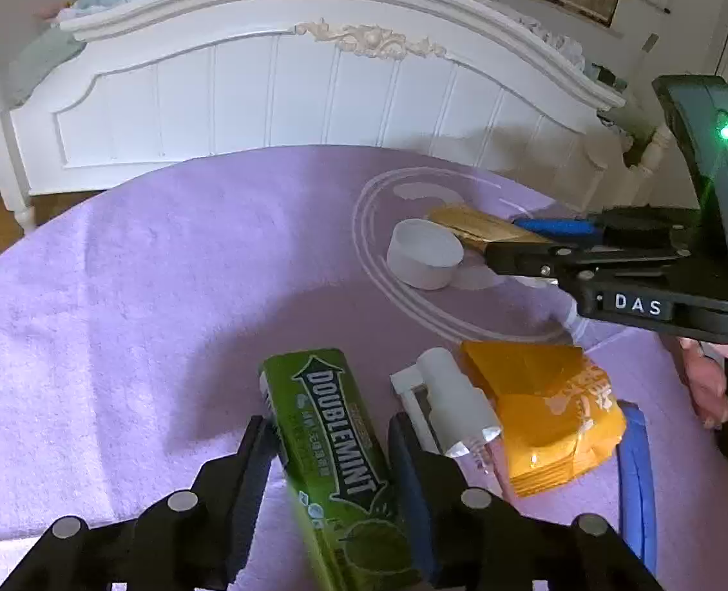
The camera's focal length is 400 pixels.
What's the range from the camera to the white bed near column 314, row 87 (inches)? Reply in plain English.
The white bed near column 314, row 87 is at a depth of 30.7 in.
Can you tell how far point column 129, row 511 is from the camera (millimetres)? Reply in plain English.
From the viewpoint of this photo, point column 129, row 511 is 90 mm away.
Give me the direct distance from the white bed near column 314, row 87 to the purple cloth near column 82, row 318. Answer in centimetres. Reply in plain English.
From the white bed near column 314, row 87 to the purple cloth near column 82, row 318 it is 80.2 cm.
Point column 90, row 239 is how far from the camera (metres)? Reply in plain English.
Looking through the camera, point column 90, row 239 is about 0.155 m away.
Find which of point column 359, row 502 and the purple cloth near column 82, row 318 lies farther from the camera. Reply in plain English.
Comparing point column 359, row 502 with the purple cloth near column 82, row 318, the object at greater depth is the purple cloth near column 82, row 318.
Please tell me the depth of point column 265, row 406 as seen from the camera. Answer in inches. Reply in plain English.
Point column 265, row 406 appears at a camera distance of 5.0 in.
